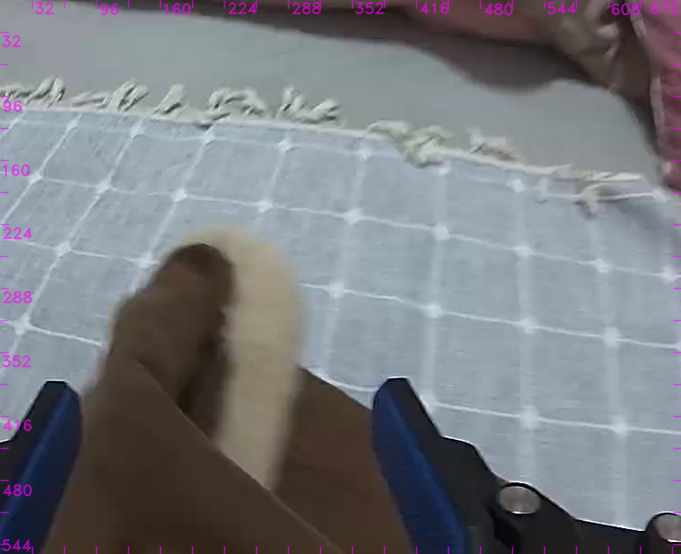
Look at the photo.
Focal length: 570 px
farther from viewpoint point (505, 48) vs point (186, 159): Point (505, 48)
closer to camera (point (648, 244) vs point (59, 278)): Point (59, 278)
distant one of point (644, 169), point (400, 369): Point (644, 169)
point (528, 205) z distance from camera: 47.4 cm
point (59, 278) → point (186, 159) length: 15.7 cm
